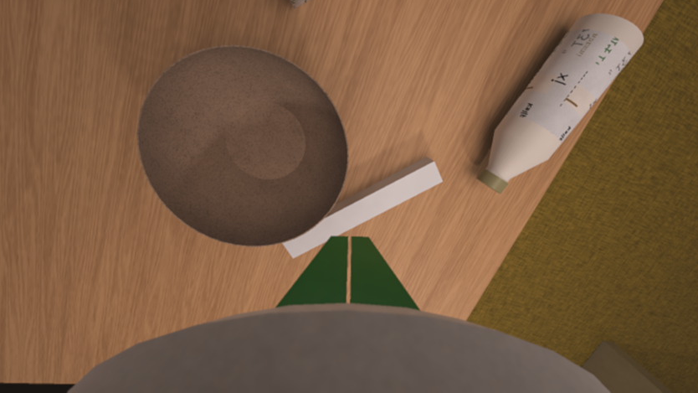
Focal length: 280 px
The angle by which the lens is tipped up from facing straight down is 21°.
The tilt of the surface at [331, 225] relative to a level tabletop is 0°.
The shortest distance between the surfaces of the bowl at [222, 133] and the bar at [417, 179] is 3.6 cm.
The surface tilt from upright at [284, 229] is 15°.
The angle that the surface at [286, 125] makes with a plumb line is 90°.
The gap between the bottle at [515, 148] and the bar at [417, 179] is 3.7 cm.
